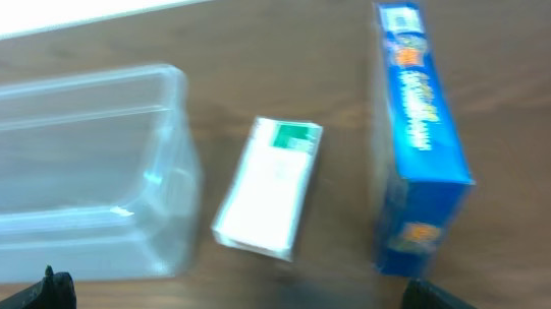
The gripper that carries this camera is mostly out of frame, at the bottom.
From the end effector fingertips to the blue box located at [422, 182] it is 4 inches.
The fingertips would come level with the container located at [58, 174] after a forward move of 9 inches.
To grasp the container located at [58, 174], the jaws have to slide left.
